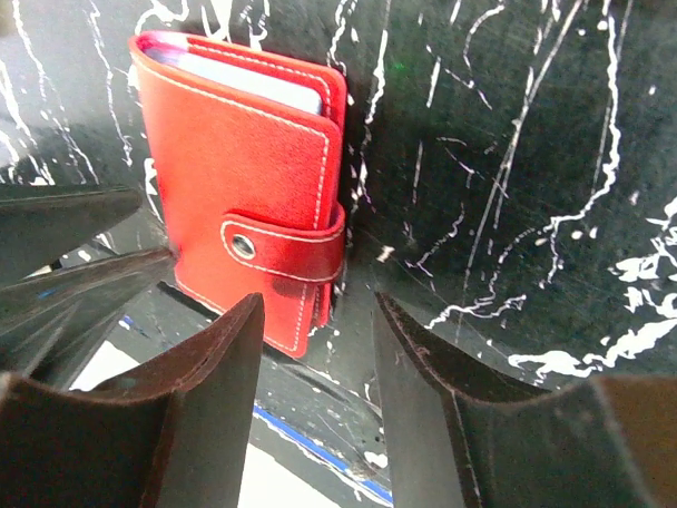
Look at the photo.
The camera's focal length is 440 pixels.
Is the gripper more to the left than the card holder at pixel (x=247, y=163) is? no
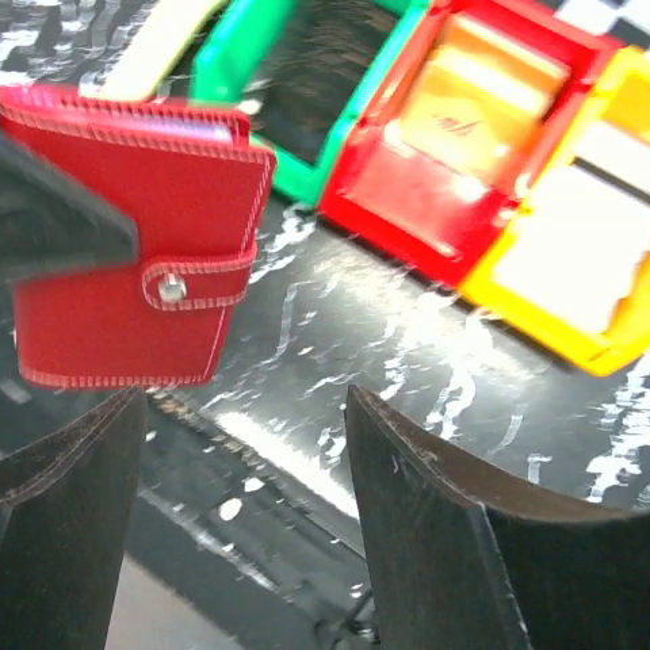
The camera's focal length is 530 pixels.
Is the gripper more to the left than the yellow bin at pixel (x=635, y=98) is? yes
